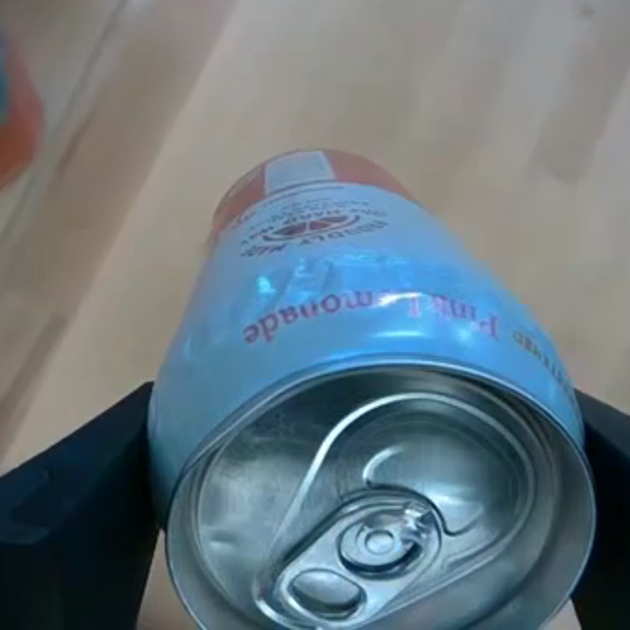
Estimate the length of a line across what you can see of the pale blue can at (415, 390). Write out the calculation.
Actual span ≈ 6.1 cm
Edges: (154, 390), (573, 390)
Span in pixels = 573 - 154 = 419 px
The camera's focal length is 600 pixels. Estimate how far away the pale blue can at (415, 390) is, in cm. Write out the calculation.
Distance = focal length * actual span / span in pixels = 600 * 6.1 / 419 = 8.7 cm
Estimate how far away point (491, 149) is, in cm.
43.9
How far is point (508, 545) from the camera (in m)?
0.089
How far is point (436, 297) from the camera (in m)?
0.086
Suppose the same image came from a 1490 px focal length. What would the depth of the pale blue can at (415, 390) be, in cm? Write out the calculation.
Distance = focal length * actual span / span in pixels = 1490 * 6.1 / 419 = 21.7 cm
